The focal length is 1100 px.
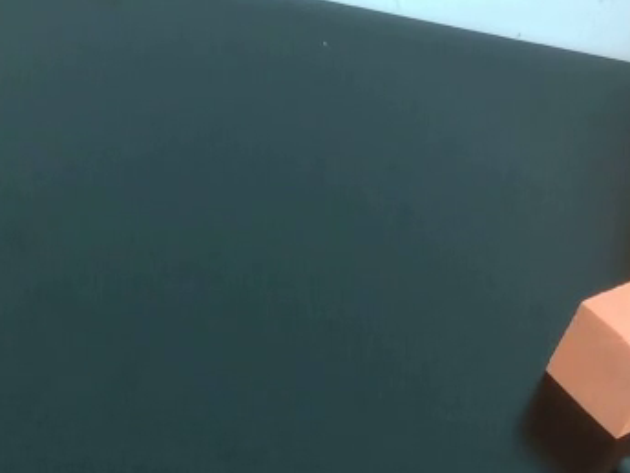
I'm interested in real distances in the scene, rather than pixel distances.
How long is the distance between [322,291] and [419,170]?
107mm

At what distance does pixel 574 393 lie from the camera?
0.415m

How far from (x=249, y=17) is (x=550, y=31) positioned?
0.577 ft

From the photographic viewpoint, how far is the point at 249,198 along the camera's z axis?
0.467m

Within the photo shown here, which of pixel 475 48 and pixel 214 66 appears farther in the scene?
pixel 475 48

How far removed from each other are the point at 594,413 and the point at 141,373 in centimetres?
16.7

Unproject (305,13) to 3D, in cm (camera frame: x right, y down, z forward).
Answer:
(-0.5, -12.2, 60.9)

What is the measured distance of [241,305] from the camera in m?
0.413

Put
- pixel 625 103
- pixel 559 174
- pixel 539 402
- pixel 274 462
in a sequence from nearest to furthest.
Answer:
pixel 274 462
pixel 539 402
pixel 559 174
pixel 625 103

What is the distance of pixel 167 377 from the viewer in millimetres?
377

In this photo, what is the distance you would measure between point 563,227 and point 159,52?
21.1cm

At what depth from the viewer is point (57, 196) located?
0.439 meters

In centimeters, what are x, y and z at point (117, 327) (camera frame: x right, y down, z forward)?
(-7.0, 3.3, 39.0)

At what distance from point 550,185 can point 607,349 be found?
0.144m

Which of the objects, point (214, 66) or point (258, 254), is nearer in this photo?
point (258, 254)

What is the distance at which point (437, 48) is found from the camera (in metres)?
0.610

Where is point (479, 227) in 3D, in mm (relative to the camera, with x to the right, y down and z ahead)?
(72, -4, 488)

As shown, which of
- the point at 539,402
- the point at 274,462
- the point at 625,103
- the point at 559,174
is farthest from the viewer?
the point at 625,103

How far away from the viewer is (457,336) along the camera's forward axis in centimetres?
42.8

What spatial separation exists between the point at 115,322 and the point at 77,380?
32 mm

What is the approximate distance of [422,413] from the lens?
1.287 feet

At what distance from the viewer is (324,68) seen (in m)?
0.567

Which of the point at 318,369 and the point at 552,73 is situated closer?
the point at 318,369
